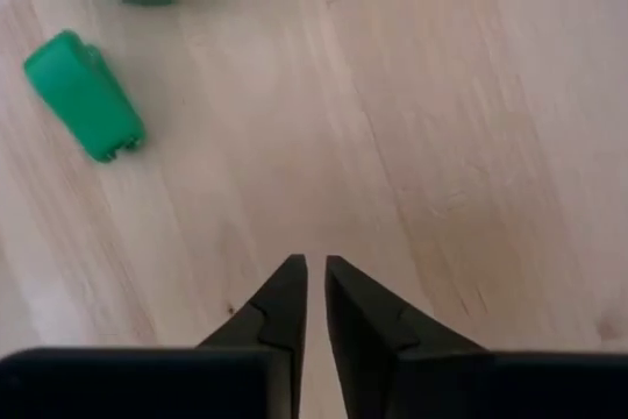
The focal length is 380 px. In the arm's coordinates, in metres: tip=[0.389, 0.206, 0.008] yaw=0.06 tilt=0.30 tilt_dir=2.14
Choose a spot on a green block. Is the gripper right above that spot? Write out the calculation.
Green block: pixel (69, 75)
Where the gripper would land: (324, 259)
Offset right in the image ≈ -0.076 m
Offset up in the image ≈ 0.058 m
Image right, in the arm's axes = (cos(yaw), sin(yaw)) = (cos(0.06), sin(0.06)) = (0.998, 0.060)
Image up, in the arm's axes = (-sin(yaw), cos(yaw)) = (-0.060, 0.998)
Move = offset right × image right + offset up × image up = -0.076 × (0.998, 0.060) + 0.058 × (-0.060, 0.998) = (-0.079, 0.053) m
New position = tip + move = (0.389, 0.206) + (-0.079, 0.053) = (0.310, 0.259) m
Distance to move = √((-0.079)² + 0.053²) = 0.095 m
Lined up (within 0.02 m)? 0.095 ≥ 0.02, so no
